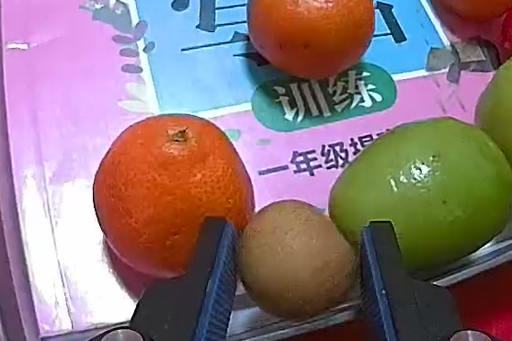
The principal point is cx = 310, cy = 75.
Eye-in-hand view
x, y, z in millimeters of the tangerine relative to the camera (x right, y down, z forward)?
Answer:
-29, 23, 123
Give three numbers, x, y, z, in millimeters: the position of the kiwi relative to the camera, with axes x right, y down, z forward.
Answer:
-1, 34, 112
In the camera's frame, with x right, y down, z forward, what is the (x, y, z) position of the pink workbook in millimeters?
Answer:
-72, 11, 164
